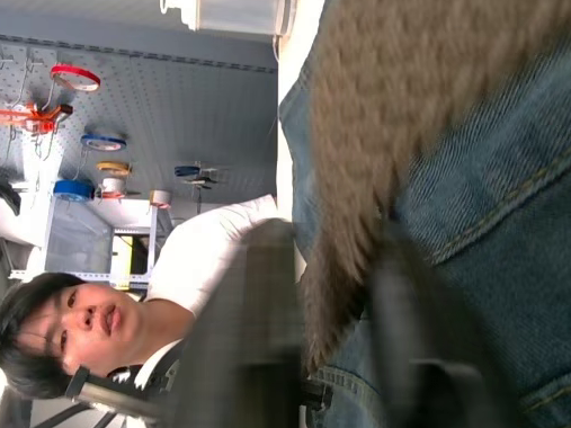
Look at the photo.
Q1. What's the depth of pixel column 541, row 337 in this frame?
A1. The camera is 12.3 centimeters from pixel column 541, row 337.

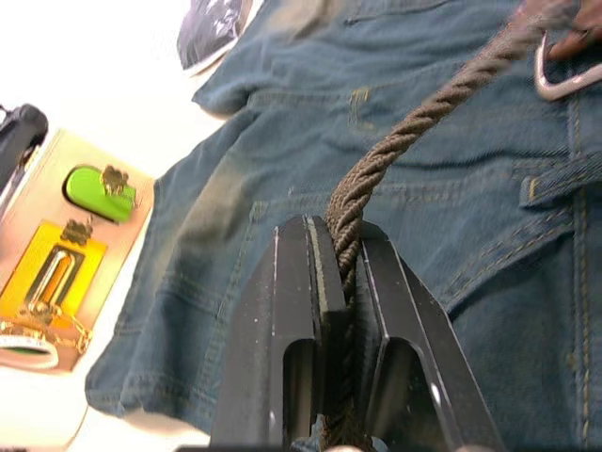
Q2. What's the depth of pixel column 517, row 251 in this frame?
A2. The camera is 14.4 centimeters from pixel column 517, row 251.

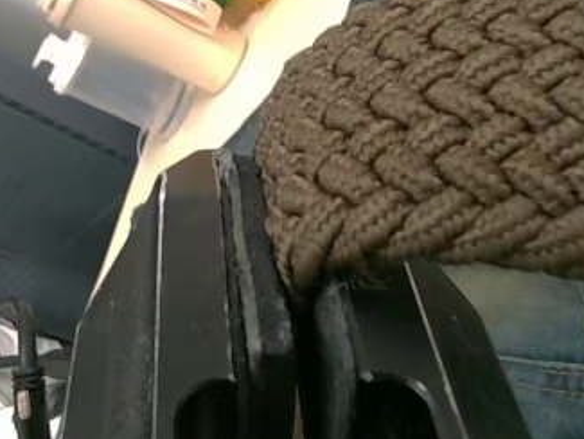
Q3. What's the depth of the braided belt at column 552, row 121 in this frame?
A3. The camera is 6.4 centimeters from the braided belt at column 552, row 121.

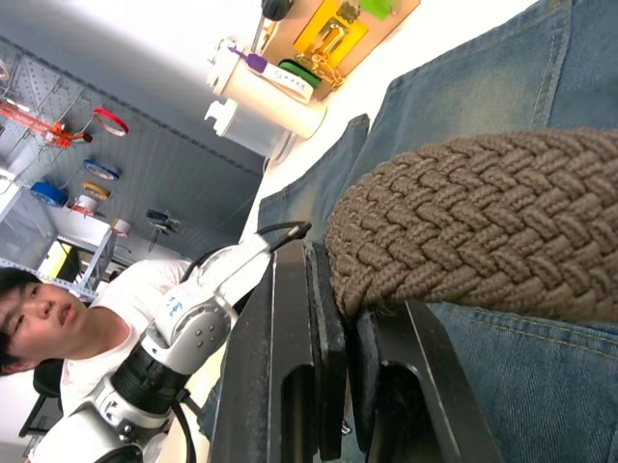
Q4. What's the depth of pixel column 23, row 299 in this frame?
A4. The camera is 72.2 centimeters from pixel column 23, row 299.

